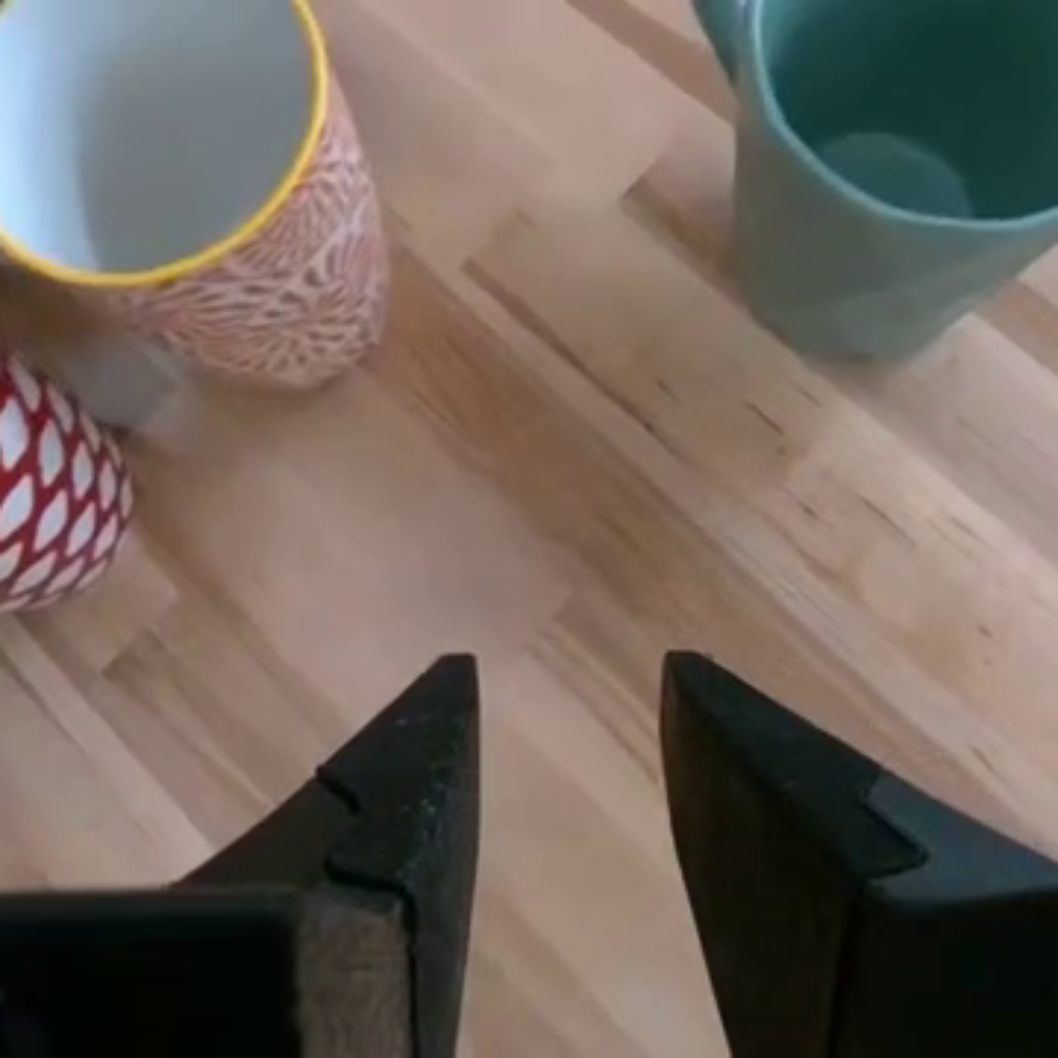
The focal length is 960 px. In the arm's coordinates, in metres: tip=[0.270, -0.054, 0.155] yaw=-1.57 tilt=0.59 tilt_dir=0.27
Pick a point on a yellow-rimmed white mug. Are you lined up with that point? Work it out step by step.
Yellow-rimmed white mug: pixel (139, 151)
Where the gripper would land: (628, 716)
Offset right in the image: about -0.116 m
Offset up in the image: about 0.137 m
Image right, in the arm's axes = (cos(yaw), sin(yaw)) = (cos(-1.57), sin(-1.57)) = (0.001, -1.000)
Image up, in the arm's axes = (-sin(yaw), cos(yaw)) = (1.000, 0.001)
Move = offset right * image right + offset up * image up = -0.116 * (0.001, -1.000) + 0.137 * (1.000, 0.001) = (0.137, 0.116) m
Goal = tip + move = (0.270, -0.054) + (0.137, 0.116) = (0.407, 0.062) m
Distance to move = sqrt(0.137^2 + 0.116^2) = 0.180 m
Lined up (within 0.02 m)? 0.180 >= 0.02, so no
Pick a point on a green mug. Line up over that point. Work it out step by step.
Green mug: pixel (950, 119)
Where the gripper would land: (628, 716)
Offset right in the image: about 0.093 m
Offset up in the image: about 0.160 m
Image right, in the arm's axes = (cos(yaw), sin(yaw)) = (cos(-1.57), sin(-1.57)) = (0.001, -1.000)
Image up, in the arm's axes = (-sin(yaw), cos(yaw)) = (1.000, 0.001)
Move = offset right * image right + offset up * image up = 0.093 * (0.001, -1.000) + 0.160 * (1.000, 0.001) = (0.160, -0.093) m
Goal = tip + move = (0.270, -0.054) + (0.160, -0.093) = (0.430, -0.147) m
Distance to move = sqrt(0.160^2 + (-0.093)^2) = 0.185 m
Lined up already (within 0.02 m)? 0.185 >= 0.02, so no
